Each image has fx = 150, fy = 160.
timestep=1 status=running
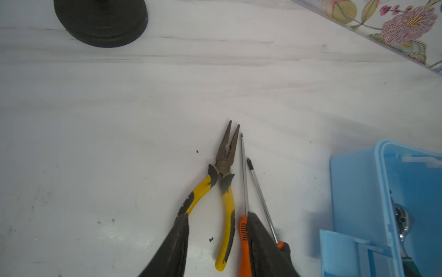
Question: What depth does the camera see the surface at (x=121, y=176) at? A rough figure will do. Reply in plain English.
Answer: About 0.18 m from the camera.

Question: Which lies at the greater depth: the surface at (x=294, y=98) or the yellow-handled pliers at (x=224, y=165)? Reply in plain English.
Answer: The farther one is the surface at (x=294, y=98).

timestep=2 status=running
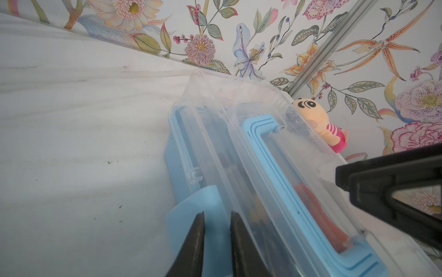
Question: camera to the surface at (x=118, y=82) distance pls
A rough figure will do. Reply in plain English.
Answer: Roughly 0.27 m.

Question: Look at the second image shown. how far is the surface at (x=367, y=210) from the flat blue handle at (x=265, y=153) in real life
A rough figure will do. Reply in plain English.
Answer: Roughly 0.06 m.

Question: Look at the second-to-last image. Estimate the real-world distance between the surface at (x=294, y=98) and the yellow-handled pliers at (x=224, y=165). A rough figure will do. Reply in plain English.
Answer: Roughly 0.17 m.

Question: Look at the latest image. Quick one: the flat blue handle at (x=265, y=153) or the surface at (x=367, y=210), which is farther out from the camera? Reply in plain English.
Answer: I think the flat blue handle at (x=265, y=153).

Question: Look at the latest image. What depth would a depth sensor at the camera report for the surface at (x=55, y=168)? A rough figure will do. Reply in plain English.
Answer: 0.16 m, roughly.

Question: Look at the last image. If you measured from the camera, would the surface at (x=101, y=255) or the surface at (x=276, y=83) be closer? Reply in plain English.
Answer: I'd say the surface at (x=101, y=255).

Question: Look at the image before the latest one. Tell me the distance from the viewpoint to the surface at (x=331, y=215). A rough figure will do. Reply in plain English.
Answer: That's 0.22 m.

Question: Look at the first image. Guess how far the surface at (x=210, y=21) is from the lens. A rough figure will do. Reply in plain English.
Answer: That's 0.27 m.

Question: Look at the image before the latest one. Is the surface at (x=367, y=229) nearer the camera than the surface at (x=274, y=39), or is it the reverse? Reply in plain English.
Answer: The surface at (x=367, y=229) is the nearer one.

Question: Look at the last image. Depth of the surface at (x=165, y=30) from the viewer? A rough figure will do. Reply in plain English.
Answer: Depth: 0.39 m.

